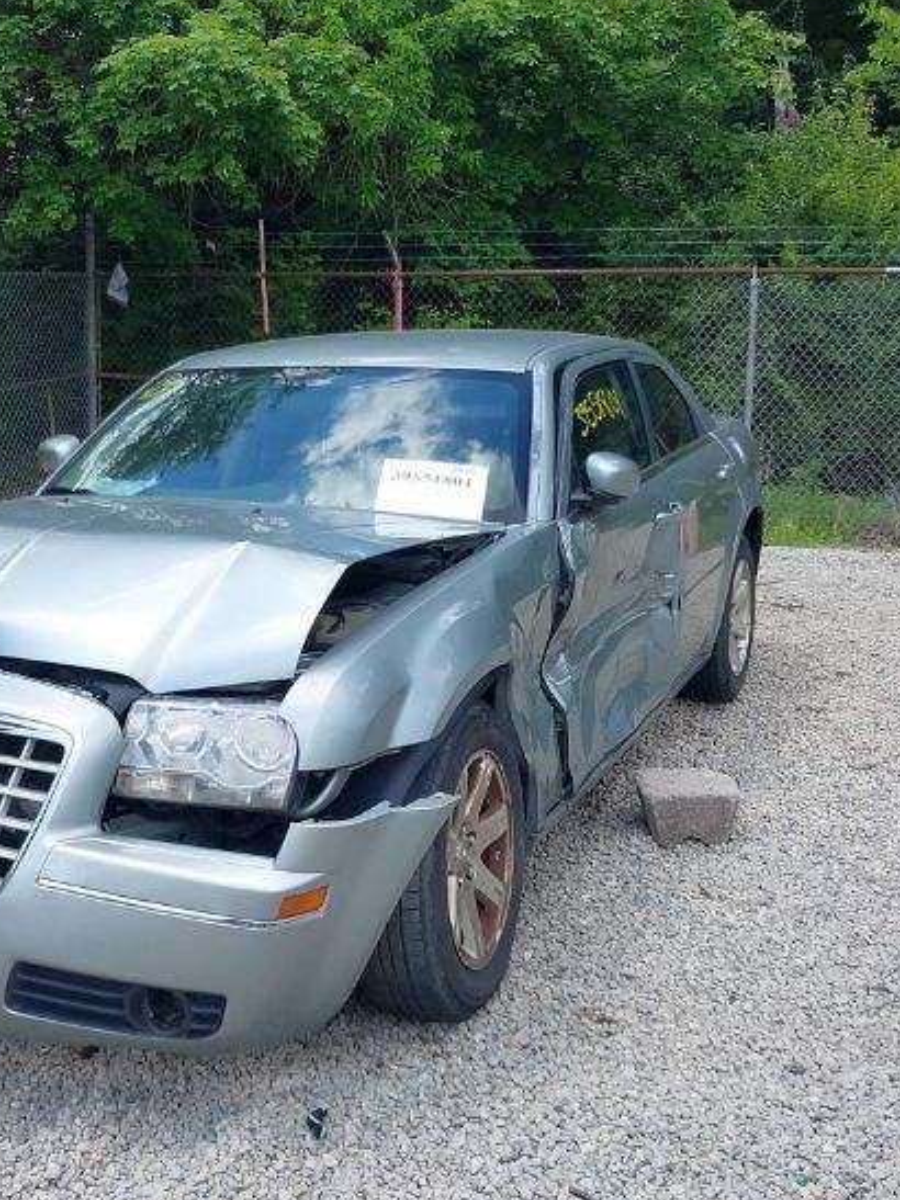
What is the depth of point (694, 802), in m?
4.656
